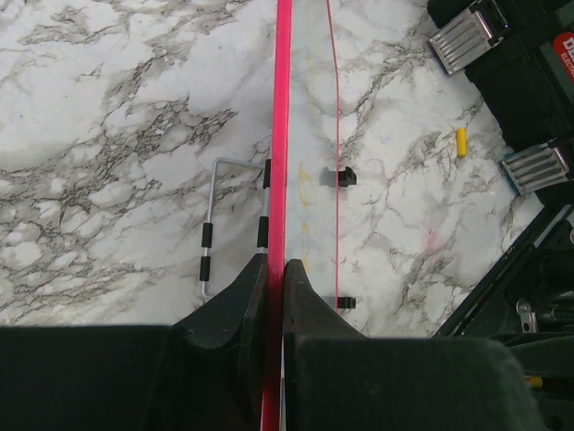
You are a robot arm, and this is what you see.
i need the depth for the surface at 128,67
39.0 cm.
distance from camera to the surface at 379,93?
50.7 cm.
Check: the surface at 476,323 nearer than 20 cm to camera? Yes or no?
No.
